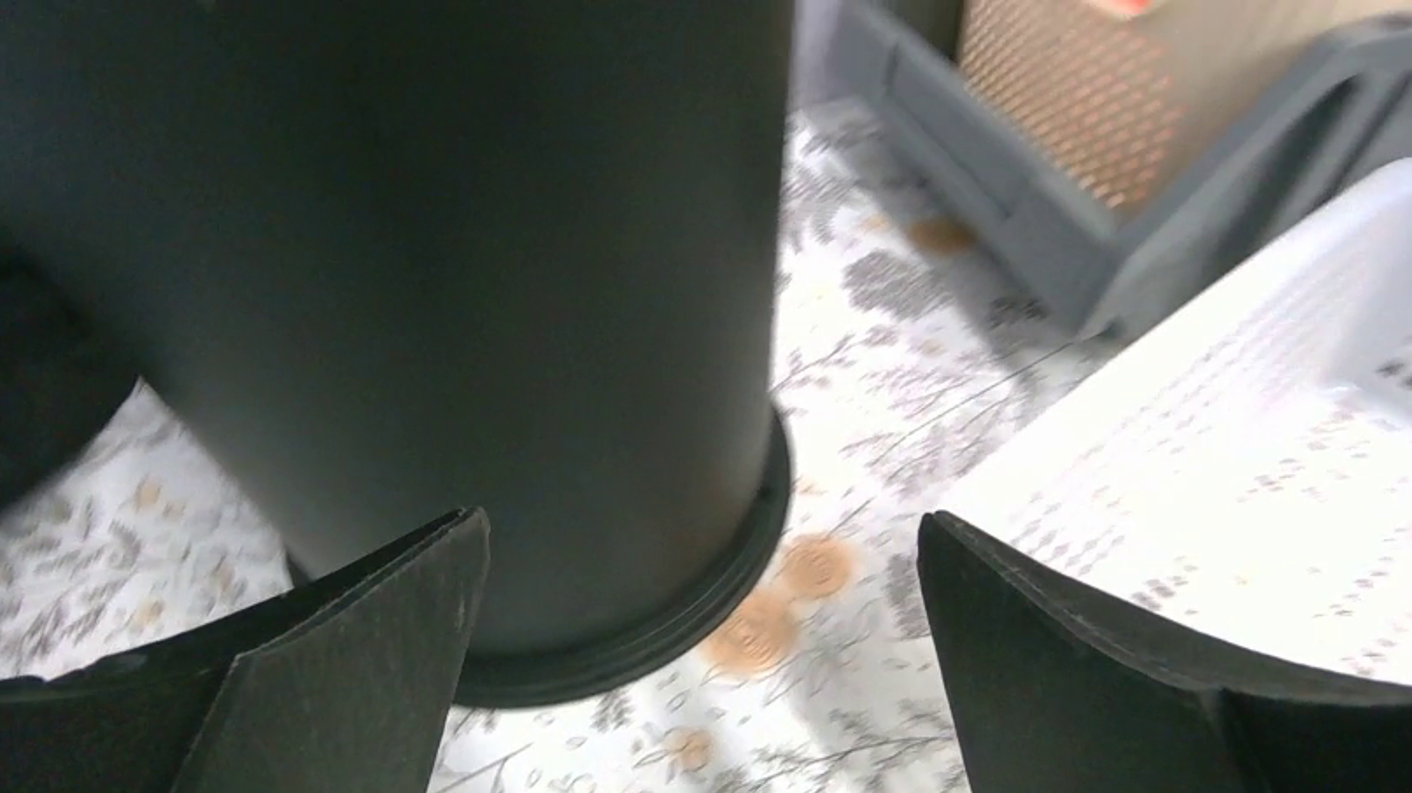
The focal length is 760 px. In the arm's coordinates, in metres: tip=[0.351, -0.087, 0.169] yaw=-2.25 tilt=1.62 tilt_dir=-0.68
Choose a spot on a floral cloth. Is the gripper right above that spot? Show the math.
Floral cloth: pixel (780, 739)
Where the gripper would land: (720, 781)
Offset right in the image ≈ 0.021 m
Offset up in the image ≈ 0.015 m
Image right, in the arm's axes = (cos(yaw), sin(yaw)) = (cos(-2.25), sin(-2.25)) = (-0.628, -0.778)
Image up, in the arm's axes = (-sin(yaw), cos(yaw)) = (0.778, -0.628)
Move = offset right · image right + offset up · image up = 0.021 · (-0.628, -0.778) + 0.015 · (0.778, -0.628) = (-0.002, -0.026) m
Goal = tip + move = (0.351, -0.087) + (-0.002, -0.026) = (0.349, -0.113) m
Length of the move = √((-0.002)² + (-0.026)²) = 0.026 m
Lined up (within 0.02 m)? 0.026 ≥ 0.02, so no
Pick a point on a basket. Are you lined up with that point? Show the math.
Basket: pixel (1223, 482)
Where the gripper would land: (720, 781)
Offset right in the image ≈ 0.232 m
Offset up in the image ≈ 0.127 m
Image right, in the arm's axes = (cos(yaw), sin(yaw)) = (cos(-2.25), sin(-2.25)) = (-0.628, -0.778)
Image up, in the arm's axes = (-sin(yaw), cos(yaw)) = (0.778, -0.628)
Move = offset right · image right + offset up · image up = 0.232 · (-0.628, -0.778) + 0.127 · (0.778, -0.628) = (-0.047, -0.260) m
Goal = tip + move = (0.351, -0.087) + (-0.047, -0.260) = (0.304, -0.347) m
Length of the move = √((-0.047)² + (-0.260)²) = 0.264 m
Lined up (within 0.02 m)? 0.264 ≥ 0.02, so no
